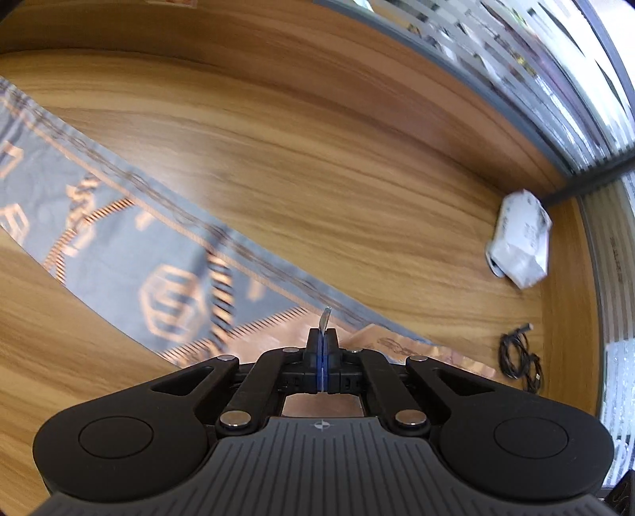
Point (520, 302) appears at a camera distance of 43.3 cm.
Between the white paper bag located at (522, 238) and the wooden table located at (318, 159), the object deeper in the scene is the white paper bag.
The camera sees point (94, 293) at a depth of 19.2 cm.
